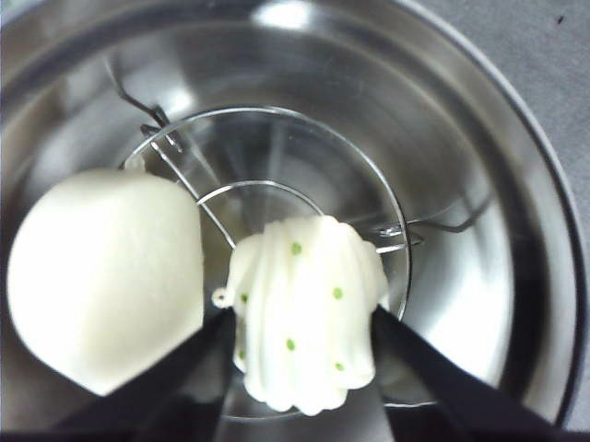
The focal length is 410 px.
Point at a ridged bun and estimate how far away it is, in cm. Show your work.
Position in the image: (310, 313)
Edge pixels: (275, 221), (341, 406)
Size in the image = √((341 - 275)² + (406 - 221)²) = 196 px
Actual size ≈ 5.6 cm
Depth = focal length × actual size / size in the image = 410 × 5.6 / 196 = 11.7 cm
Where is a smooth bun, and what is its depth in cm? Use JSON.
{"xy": [102, 276], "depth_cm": 10.7}
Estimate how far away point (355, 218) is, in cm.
23.0
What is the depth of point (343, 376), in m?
0.111
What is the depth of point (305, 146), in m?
0.225
